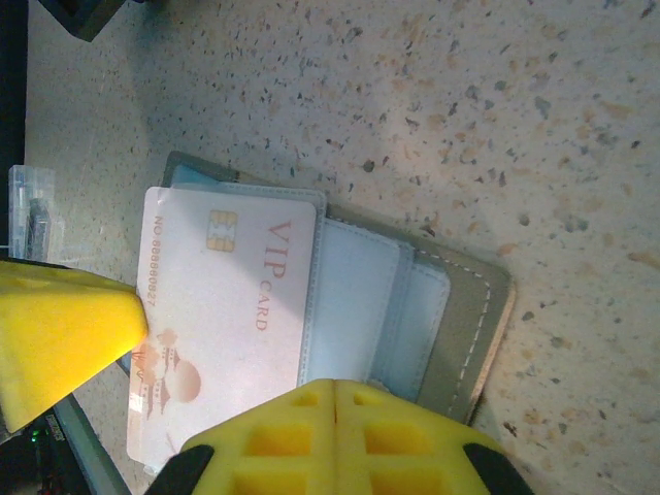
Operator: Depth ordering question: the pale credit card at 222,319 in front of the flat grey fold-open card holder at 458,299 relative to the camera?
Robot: No
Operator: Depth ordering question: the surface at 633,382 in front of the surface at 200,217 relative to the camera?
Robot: Yes
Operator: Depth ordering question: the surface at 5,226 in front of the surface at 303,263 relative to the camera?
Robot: No
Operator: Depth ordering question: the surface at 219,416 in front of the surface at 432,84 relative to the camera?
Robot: No
